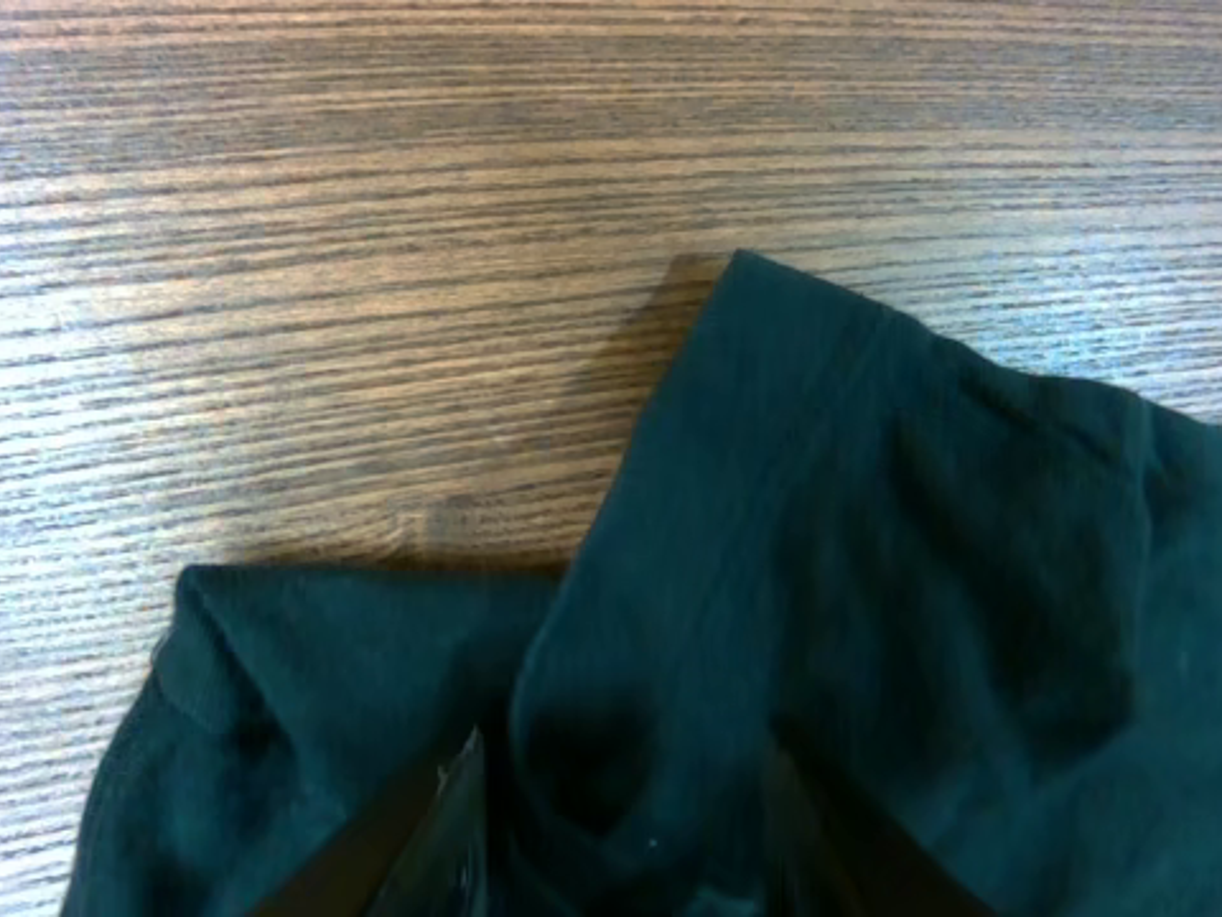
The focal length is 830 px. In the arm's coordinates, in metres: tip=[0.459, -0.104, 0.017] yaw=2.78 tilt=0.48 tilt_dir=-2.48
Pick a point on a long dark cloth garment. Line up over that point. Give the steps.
Long dark cloth garment: pixel (1075, 599)
Spot straight below the gripper: (586, 694)
Offset right in the image ≈ 0.078 m
Offset up in the image ≈ 0.010 m
Image right, in the arm's axes = (cos(yaw), sin(yaw)) = (cos(2.78), sin(2.78)) = (-0.935, 0.354)
Image up, in the arm's axes = (-sin(yaw), cos(yaw)) = (-0.354, -0.935)
Move = offset right * image right + offset up * image up = 0.078 * (-0.935, 0.354) + 0.010 * (-0.354, -0.935) = (-0.076, 0.018) m
Goal = tip + move = (0.459, -0.104) + (-0.076, 0.018) = (0.383, -0.086) m
Length of the move = sqrt((-0.076)^2 + 0.018^2) = 0.078 m
Lined up before the move (within 0.02 m)? 0.078 >= 0.02, so no
